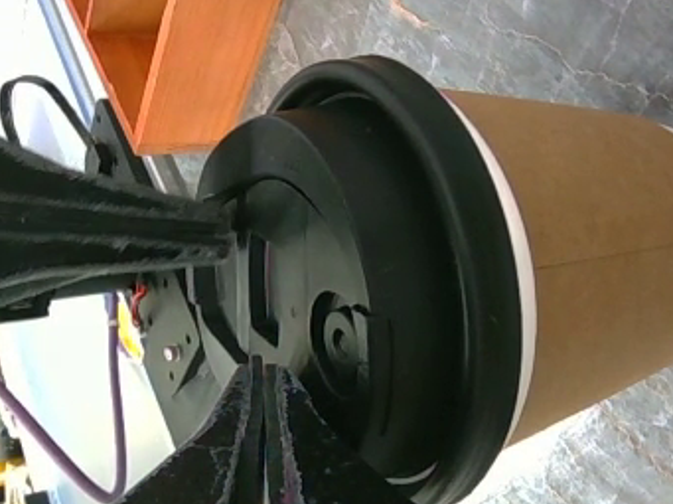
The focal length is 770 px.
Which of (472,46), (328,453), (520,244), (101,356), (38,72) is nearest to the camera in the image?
(328,453)

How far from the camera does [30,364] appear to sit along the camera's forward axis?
821mm

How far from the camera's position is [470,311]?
0.12 meters

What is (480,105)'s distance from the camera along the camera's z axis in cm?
13.6

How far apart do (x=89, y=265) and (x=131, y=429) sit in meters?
0.45

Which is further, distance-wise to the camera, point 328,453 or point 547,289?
point 547,289

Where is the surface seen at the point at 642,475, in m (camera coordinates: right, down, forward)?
(0.082, 0.060, 0.211)

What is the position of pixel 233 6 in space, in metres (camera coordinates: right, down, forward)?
(-0.043, -0.102, 0.321)

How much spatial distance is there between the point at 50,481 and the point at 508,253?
0.78 m

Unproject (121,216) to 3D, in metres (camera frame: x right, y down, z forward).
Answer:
(-0.039, -0.006, 0.136)

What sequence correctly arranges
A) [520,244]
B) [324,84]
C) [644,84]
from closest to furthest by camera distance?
[520,244] < [324,84] < [644,84]

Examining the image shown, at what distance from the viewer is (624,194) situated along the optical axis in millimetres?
144

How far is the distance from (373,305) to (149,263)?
47 millimetres

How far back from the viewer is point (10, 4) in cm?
66.8

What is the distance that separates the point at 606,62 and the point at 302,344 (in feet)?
0.40

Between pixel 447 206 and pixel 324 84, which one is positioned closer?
pixel 447 206

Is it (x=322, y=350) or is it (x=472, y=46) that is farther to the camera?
(x=472, y=46)

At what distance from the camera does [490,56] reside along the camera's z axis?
0.24 m

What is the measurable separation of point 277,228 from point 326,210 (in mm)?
21

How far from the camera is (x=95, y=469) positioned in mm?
650

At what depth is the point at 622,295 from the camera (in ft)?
0.46

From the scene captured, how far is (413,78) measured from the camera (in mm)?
131

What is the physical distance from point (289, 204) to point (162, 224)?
0.03 meters
